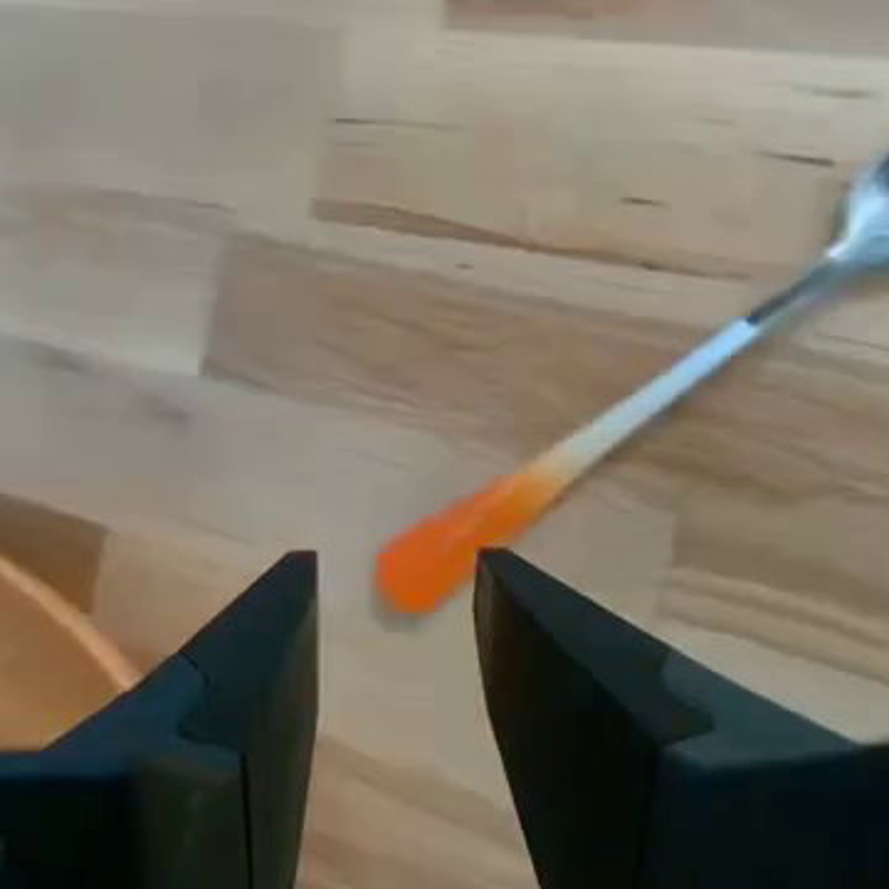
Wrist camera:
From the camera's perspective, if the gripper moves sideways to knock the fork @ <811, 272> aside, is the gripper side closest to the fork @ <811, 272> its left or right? right
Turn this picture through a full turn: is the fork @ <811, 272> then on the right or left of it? right
